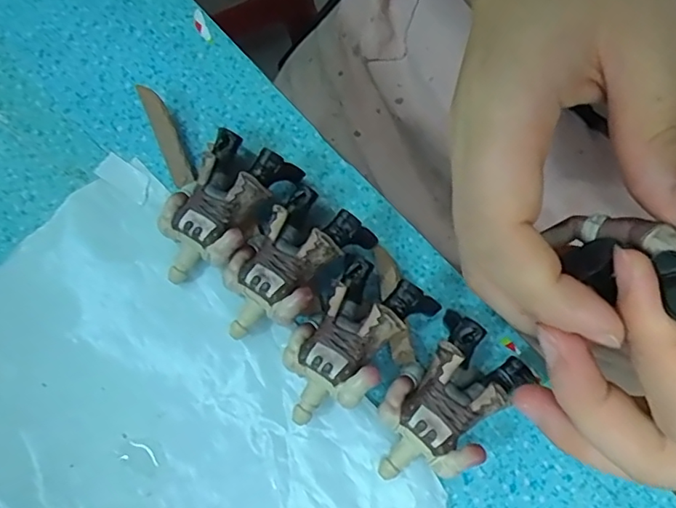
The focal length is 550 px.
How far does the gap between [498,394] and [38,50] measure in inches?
9.03

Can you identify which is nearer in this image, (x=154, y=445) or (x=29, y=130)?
(x=154, y=445)

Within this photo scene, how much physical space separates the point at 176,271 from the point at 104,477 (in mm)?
76

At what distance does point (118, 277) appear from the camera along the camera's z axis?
0.212m

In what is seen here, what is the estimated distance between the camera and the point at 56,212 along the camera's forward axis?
219mm

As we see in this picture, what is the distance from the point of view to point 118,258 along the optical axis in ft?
0.702

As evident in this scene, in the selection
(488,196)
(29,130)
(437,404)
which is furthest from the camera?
(29,130)

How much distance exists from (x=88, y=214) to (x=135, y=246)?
0.079ft

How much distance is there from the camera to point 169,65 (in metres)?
0.237

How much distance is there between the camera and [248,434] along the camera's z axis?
0.650 feet

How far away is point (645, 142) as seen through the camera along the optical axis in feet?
0.487

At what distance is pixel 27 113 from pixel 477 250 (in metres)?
0.195

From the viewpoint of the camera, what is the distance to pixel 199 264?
0.212 meters

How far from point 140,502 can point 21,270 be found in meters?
0.098

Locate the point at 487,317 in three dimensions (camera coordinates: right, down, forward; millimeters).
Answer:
(57, 24, 211)

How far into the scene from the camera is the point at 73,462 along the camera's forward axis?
195mm

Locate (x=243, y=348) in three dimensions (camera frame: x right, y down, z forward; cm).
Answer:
(-3.5, 3.5, 20.7)

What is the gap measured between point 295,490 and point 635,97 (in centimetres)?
16.3

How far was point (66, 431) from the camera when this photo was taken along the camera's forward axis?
0.649ft

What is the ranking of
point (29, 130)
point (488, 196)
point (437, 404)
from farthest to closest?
1. point (29, 130)
2. point (437, 404)
3. point (488, 196)

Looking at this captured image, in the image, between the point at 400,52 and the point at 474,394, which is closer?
the point at 474,394

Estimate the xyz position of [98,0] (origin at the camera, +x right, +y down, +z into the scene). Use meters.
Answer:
(-0.104, -0.110, 0.241)

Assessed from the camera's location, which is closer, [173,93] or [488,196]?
[488,196]
